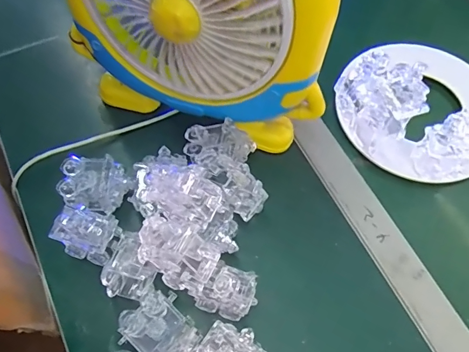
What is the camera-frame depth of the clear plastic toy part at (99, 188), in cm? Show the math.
Edges: (56, 184), (133, 184)
True span parallel to the image plane ≈ 7.5 cm
Apparent span = 133 - 56 = 77 px
Focal length ≈ 400 px
Depth = focal length · true span / apparent span = 400 · 7.5 / 77 = 39.0 cm
